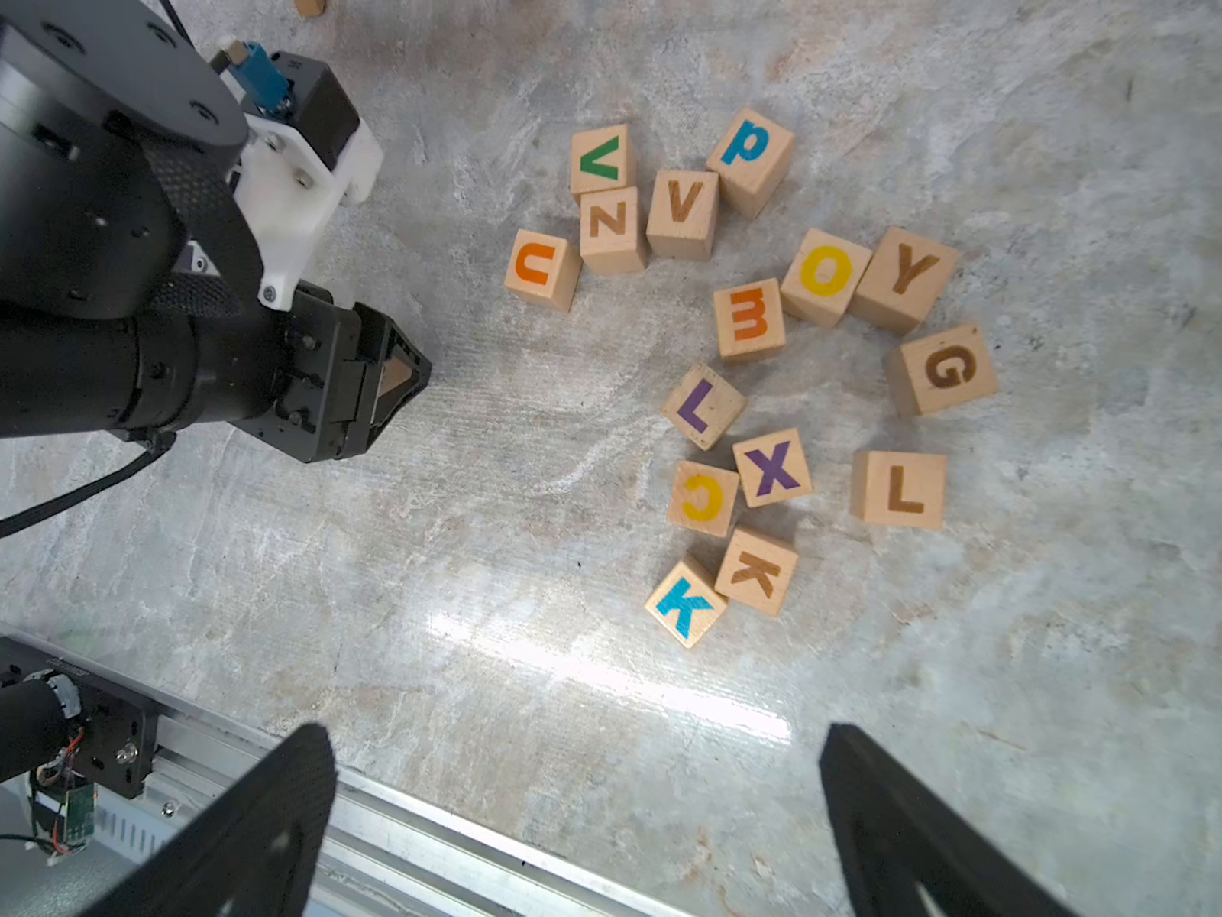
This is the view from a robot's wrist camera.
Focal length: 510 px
Operator: Give your best guess for how wide the loose letter blocks at (750, 319) is. A rough figure will do. Answer in a sentence.
Robot: Measured across, the loose letter blocks at (750, 319) comes to 3 centimeters.
Operator: Tell me the distance from the camera to the loose letter blocks at (750, 319). A rough figure will do. Answer in a sentence.
Robot: In camera coordinates, the loose letter blocks at (750, 319) have a depth of 24 centimeters.
